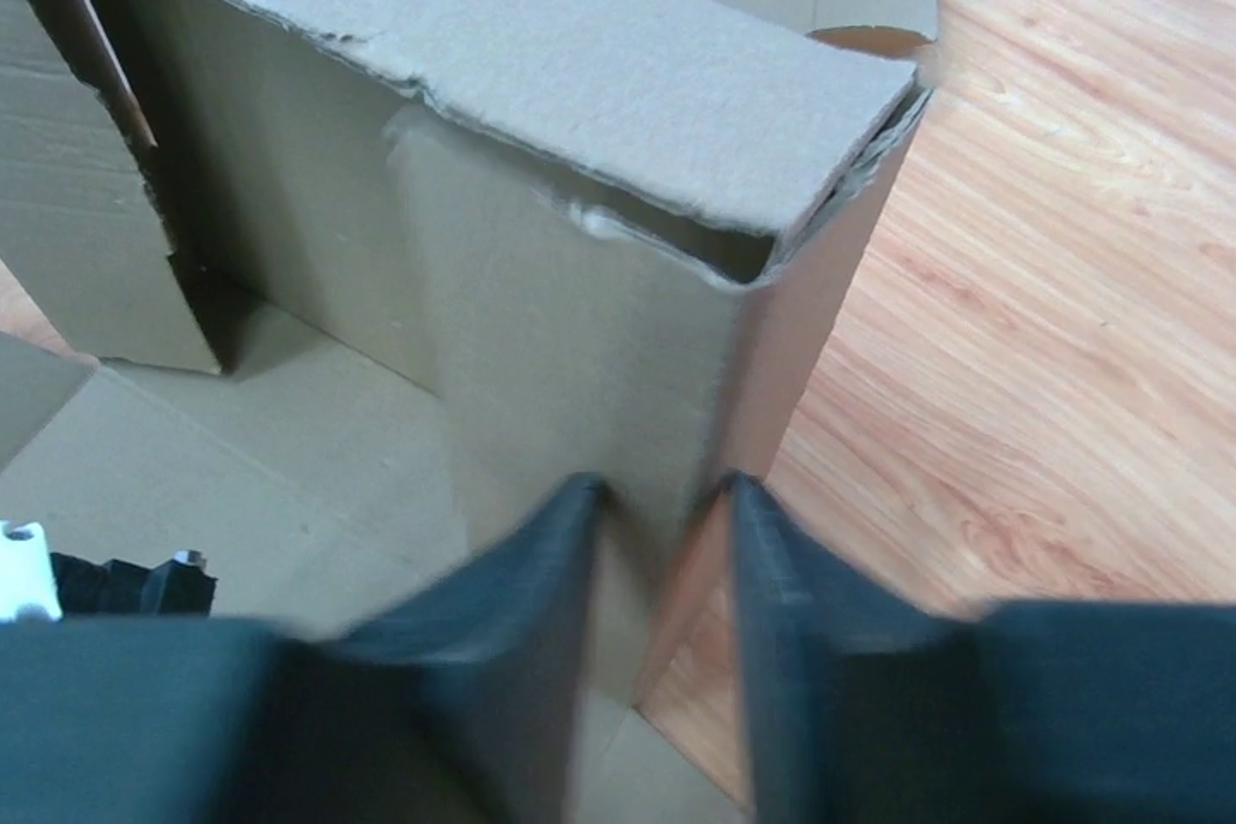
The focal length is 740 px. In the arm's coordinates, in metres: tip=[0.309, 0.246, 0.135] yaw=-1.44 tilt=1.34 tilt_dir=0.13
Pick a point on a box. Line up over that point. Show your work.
Box: at (533, 201)
Going straight down, the gripper lands at: (630, 496)
Offset right in the image: about -0.011 m
Offset up in the image: about 0.024 m
Image right, in the arm's axes = (cos(yaw), sin(yaw)) = (cos(-1.44), sin(-1.44)) = (0.130, -0.991)
Image up, in the arm's axes = (-sin(yaw), cos(yaw)) = (0.991, 0.130)
Move = offset right * image right + offset up * image up = -0.011 * (0.130, -0.991) + 0.024 * (0.991, 0.130) = (0.022, 0.014) m
Goal = tip + move = (0.309, 0.246) + (0.022, 0.014) = (0.331, 0.260) m
Length of the move = sqrt(0.022^2 + 0.014^2) = 0.026 m
Lined up before moving (within 0.02 m)? 0.026 >= 0.02, so no
